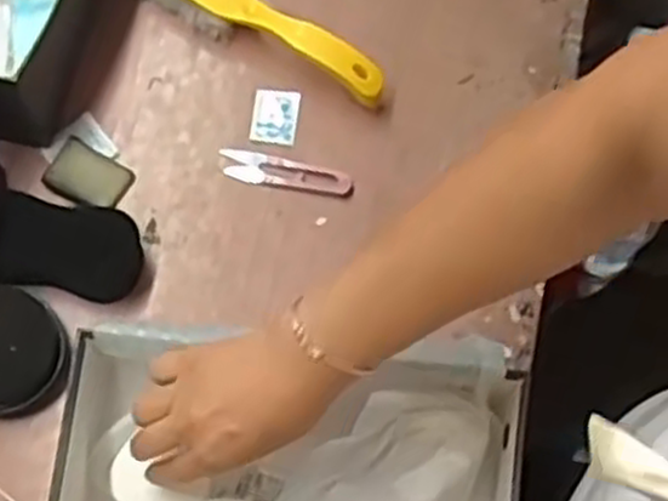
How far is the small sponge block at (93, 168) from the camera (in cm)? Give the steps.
Edges: (53, 158), (121, 199)
Real span ≈ 6.2 cm
Apparent span = √((121 − 53)² + (199 − 158)²) = 79 px
Focal length ≈ 910 px
Distance from the camera = focal length × real span ÷ apparent span = 910 × 6.2 ÷ 79 = 71.4 cm
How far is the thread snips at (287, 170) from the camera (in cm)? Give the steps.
Edges: (225, 165), (354, 187)
Real span ≈ 10.3 cm
Apparent span = √((354 − 225)² + (187 − 165)²) = 131 px
Distance from the camera = focal length × real span ÷ apparent span = 910 × 10.3 ÷ 131 = 71.5 cm
